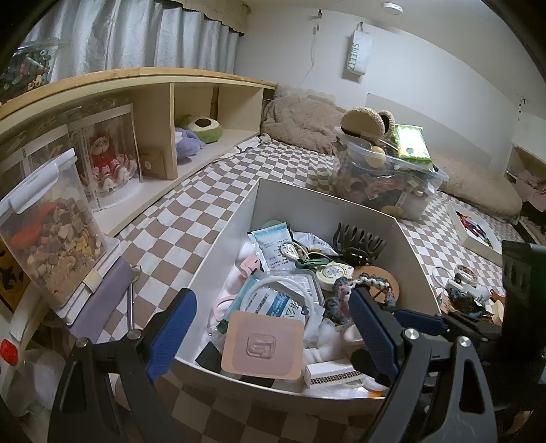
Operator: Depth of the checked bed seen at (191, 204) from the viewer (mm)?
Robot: 442 mm
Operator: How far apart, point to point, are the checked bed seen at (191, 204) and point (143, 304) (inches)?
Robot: 10.2 in
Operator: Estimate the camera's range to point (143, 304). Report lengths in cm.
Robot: 24.1 cm
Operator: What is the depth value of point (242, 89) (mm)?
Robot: 881 mm
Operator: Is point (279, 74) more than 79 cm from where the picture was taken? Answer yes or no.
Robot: Yes
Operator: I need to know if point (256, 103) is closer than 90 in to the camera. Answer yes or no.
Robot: Yes
